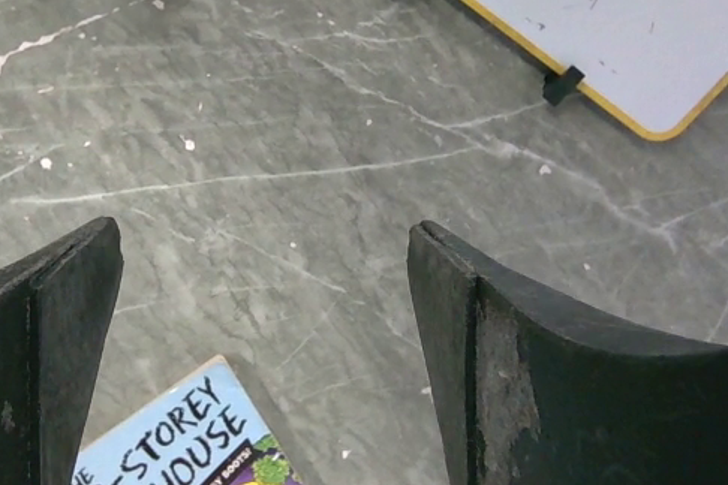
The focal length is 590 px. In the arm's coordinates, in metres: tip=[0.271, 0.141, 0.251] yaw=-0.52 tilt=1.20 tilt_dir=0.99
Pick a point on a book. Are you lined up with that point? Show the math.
Book: at (196, 457)
Spot straight below the gripper: (221, 301)
Gap right in the image ≈ -0.012 m
Gap up in the image ≈ -0.088 m
Image right, in the arm's axes = (cos(yaw), sin(yaw)) = (cos(-0.52), sin(-0.52)) = (0.868, -0.497)
Image up, in the arm's axes = (-sin(yaw), cos(yaw)) = (0.497, 0.868)
Move = gap right × image right + gap up × image up = -0.012 × (0.868, -0.497) + (-0.088) × (0.497, 0.868) = (-0.054, -0.070) m
Target = tip + move = (0.271, 0.141) + (-0.054, -0.070) = (0.217, 0.071) m
Length of the move = √((-0.054)² + (-0.070)²) = 0.088 m
Lined up (within 0.02 m)? 0.088 ≥ 0.02, so no
